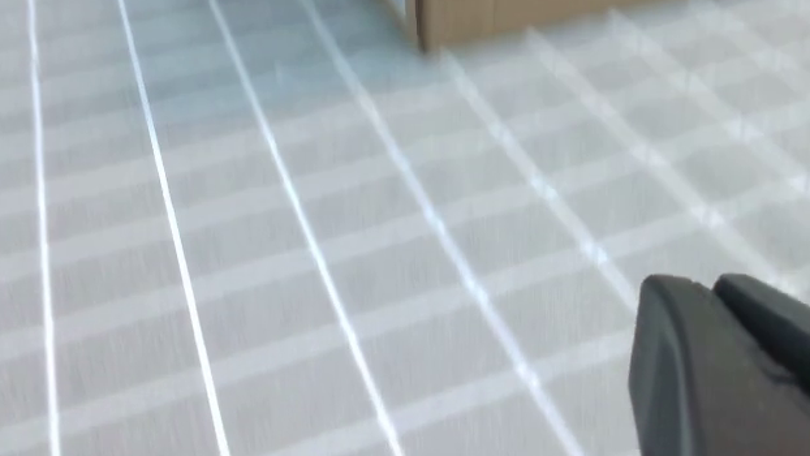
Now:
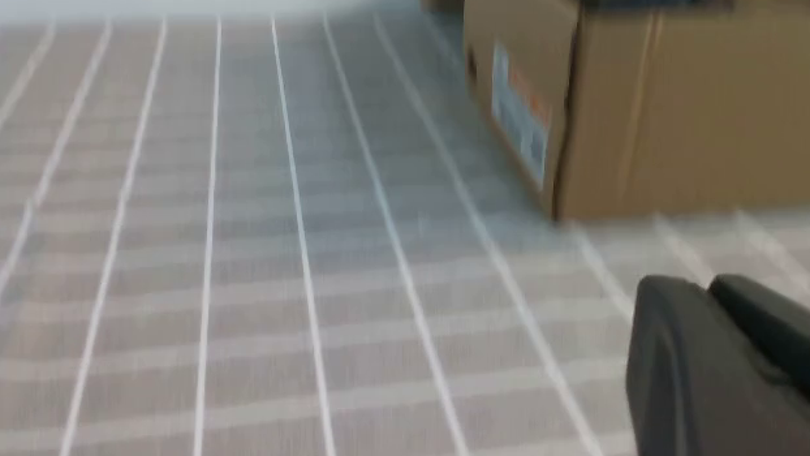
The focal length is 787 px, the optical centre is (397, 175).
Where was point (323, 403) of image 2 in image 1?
[188, 292]
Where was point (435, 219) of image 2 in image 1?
[295, 67]
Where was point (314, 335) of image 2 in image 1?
[171, 218]
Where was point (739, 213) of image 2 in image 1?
[612, 14]
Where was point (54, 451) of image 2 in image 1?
out of view
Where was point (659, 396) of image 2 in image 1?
on the gripper
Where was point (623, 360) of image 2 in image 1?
[502, 192]
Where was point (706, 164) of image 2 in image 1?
out of view
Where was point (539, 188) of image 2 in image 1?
[403, 17]
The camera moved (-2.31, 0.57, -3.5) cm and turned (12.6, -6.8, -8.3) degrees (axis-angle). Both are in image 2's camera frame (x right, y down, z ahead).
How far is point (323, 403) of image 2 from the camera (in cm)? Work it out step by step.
Match in image 1: (188, 292)
Lens distortion: small
With the camera's turn undone = (188, 292) rotated by (-12.6, 6.8, 8.3) degrees = (249, 445)
Disparity in x = 249 - 323 = -74 px
Pixels from centre = 249 - 397 = -148 px
Depth = (focal length * move right - pixels from centre * move ahead) / disparity = (787 * (-2.31) - (-148) * (-3.5)) / (-74) = (-1817.97 - 518) / (-74) = -2335.97 / (-74) = 31.6 cm
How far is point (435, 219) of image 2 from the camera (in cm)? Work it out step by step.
Match in image 1: (295, 67)
Lens distortion: small
With the camera's turn undone = (295, 67) rotated by (-12.6, 6.8, 8.3) degrees = (393, 234)
Disparity in x = 393 - 435 = -42 px
Pixels from centre = 393 - 397 = -4 px
Depth = (focal length * move right - pixels from centre * move ahead) / disparity = (787 * (-2.31) - (-4) * (-3.5)) / (-42) = (-1817.97 - 14) / (-42) = -1831.97 / (-42) = 43.6 cm
